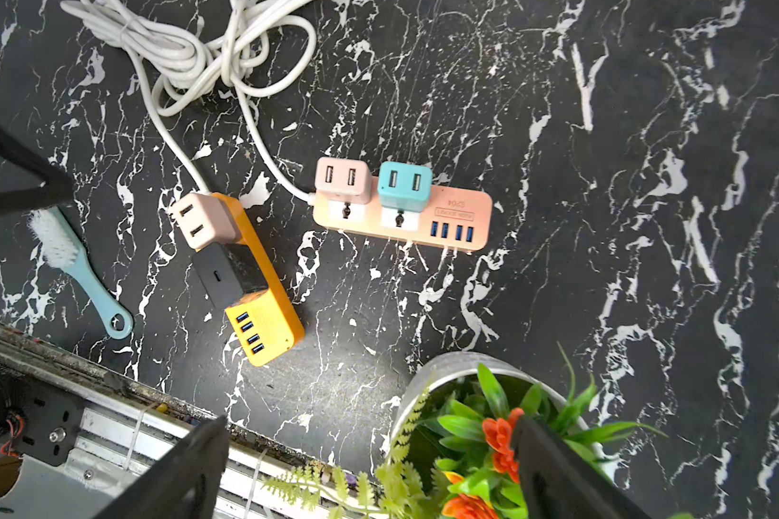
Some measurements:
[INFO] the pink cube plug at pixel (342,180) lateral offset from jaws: 0.024 meters to the left
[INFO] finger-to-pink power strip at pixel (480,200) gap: 0.231 meters
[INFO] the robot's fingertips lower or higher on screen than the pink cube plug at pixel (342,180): Lower
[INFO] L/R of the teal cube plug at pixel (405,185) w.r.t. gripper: Right
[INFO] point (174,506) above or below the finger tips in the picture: Below
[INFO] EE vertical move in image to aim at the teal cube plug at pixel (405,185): Up
